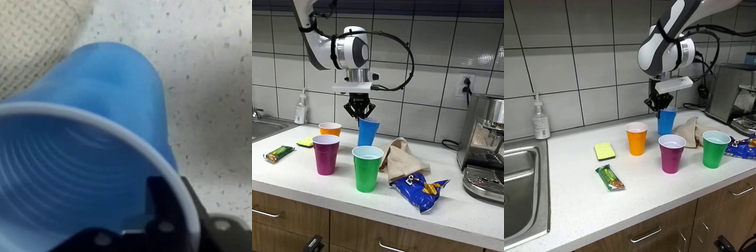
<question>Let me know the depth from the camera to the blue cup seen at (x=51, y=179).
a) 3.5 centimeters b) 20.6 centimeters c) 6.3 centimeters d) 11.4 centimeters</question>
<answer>b) 20.6 centimeters</answer>
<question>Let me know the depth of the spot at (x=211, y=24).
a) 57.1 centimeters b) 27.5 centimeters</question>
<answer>b) 27.5 centimeters</answer>
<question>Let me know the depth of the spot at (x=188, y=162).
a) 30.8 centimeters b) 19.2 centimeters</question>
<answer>a) 30.8 centimeters</answer>
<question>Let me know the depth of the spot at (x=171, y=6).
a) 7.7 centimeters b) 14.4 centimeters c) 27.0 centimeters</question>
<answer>c) 27.0 centimeters</answer>
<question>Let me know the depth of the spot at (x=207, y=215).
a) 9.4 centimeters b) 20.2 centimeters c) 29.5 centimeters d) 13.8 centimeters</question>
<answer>d) 13.8 centimeters</answer>
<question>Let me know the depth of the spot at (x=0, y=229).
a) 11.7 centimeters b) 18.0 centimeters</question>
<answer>b) 18.0 centimeters</answer>
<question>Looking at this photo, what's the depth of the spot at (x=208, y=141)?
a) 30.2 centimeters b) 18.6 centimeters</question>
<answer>a) 30.2 centimeters</answer>
